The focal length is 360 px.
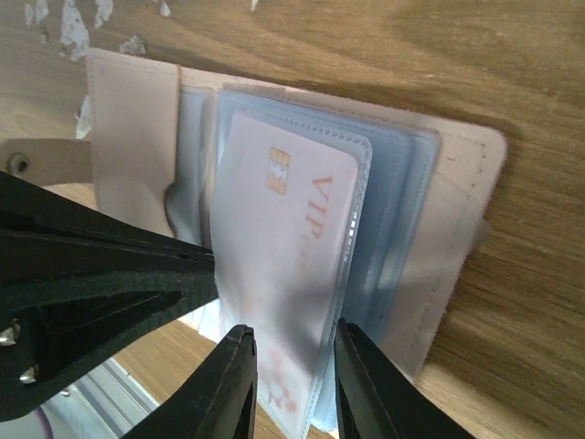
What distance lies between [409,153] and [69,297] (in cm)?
9.6

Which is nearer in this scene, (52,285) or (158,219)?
(52,285)

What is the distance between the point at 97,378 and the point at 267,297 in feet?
0.741

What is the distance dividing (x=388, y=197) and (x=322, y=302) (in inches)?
1.25

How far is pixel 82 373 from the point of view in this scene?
4.60 inches

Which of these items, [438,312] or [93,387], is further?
[93,387]

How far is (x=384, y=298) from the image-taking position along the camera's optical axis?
0.099 m

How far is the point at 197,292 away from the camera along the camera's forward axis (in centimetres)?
12.5

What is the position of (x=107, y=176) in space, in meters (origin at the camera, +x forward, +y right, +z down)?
(0.172, -0.090, -0.022)

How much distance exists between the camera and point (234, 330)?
85 millimetres

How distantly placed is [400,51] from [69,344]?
13.5 centimetres

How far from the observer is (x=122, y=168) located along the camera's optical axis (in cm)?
16.2

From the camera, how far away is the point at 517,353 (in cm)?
8.3

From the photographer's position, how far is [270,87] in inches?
4.27

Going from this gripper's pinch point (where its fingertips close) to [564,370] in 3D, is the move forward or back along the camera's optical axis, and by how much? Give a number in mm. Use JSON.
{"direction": "back", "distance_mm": 18}

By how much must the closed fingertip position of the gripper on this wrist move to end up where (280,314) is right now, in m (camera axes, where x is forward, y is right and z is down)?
(0.007, -0.004, -0.006)

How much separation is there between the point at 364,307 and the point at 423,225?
0.030 meters

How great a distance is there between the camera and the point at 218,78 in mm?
119

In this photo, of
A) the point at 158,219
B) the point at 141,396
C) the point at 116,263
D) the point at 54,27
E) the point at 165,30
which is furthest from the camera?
the point at 141,396

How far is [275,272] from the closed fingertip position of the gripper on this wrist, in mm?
20

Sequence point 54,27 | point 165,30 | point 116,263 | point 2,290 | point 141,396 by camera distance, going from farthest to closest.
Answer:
point 141,396
point 54,27
point 165,30
point 116,263
point 2,290

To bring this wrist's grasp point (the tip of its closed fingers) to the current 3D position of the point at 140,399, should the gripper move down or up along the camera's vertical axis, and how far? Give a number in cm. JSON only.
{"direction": "down", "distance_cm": 7.9}

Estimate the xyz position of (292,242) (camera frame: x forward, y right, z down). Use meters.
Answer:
(0.095, -0.001, 0.006)

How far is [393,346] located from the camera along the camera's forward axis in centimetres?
10.2

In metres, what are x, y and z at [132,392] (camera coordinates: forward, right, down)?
(0.228, -0.104, 0.110)

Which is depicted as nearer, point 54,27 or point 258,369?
point 258,369

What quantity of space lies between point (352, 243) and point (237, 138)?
0.048m
